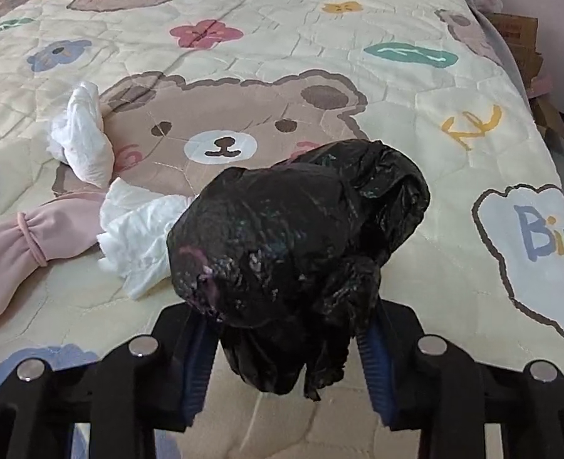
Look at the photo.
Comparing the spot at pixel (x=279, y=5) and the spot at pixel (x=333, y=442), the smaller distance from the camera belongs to the spot at pixel (x=333, y=442).
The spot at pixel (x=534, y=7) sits 41.4 inches from the camera.
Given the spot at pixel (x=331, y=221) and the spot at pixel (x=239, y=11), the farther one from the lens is the spot at pixel (x=239, y=11).
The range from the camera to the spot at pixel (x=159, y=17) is 16.9 inches.
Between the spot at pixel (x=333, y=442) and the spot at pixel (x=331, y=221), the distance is 3.9 inches.
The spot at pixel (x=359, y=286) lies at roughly 3.4 inches from the camera.
